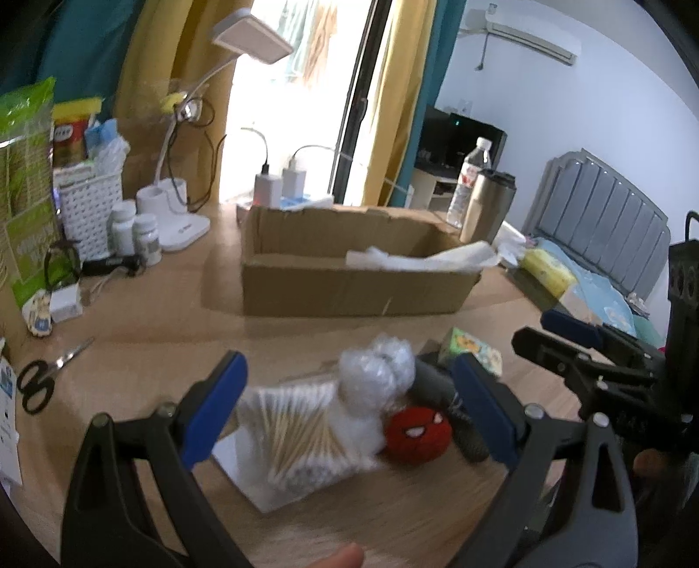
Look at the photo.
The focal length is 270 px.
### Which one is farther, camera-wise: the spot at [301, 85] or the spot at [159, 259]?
the spot at [301, 85]

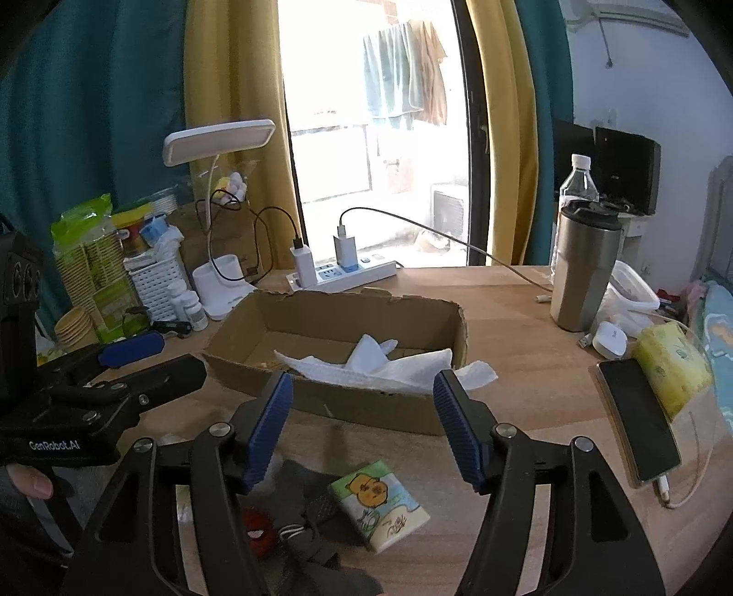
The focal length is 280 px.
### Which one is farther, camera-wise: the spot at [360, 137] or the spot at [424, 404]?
the spot at [360, 137]

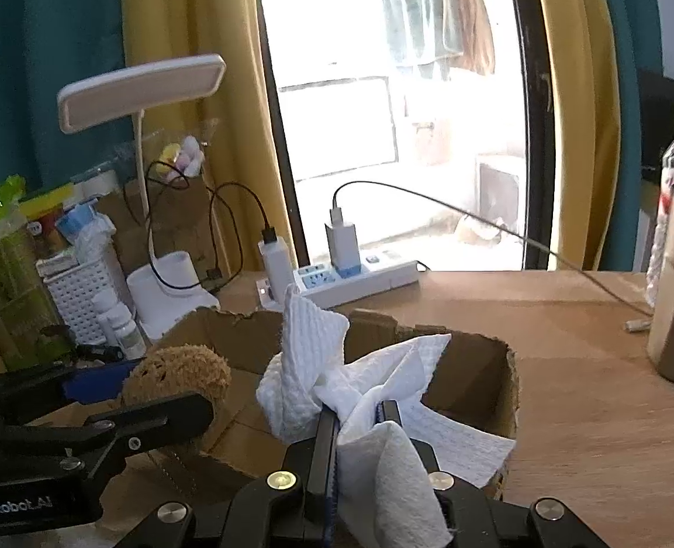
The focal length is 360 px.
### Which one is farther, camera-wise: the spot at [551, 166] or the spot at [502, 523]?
the spot at [551, 166]

